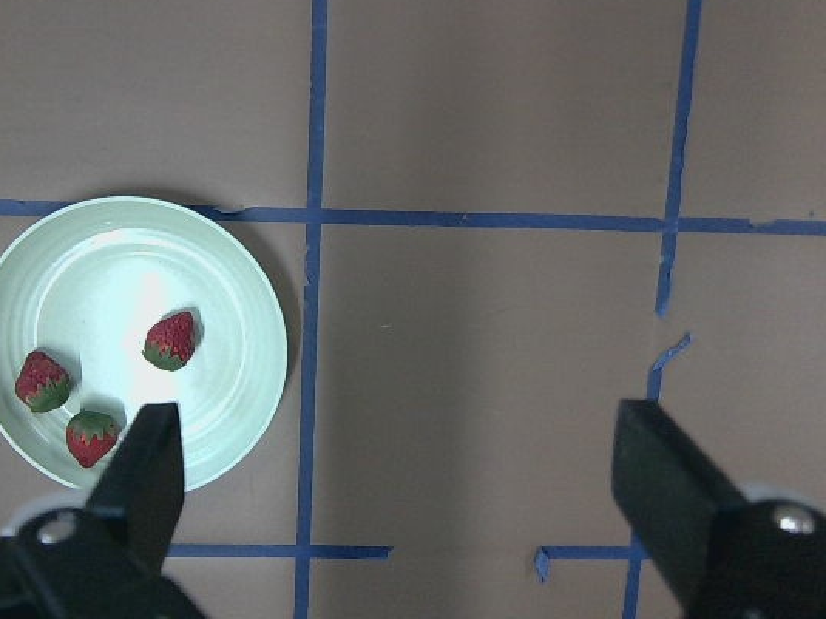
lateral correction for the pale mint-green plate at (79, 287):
left
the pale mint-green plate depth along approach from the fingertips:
29.4 centimetres
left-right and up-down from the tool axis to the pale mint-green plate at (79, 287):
left: 18.7 centimetres, down: 5.1 centimetres
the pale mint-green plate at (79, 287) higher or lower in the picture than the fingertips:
higher
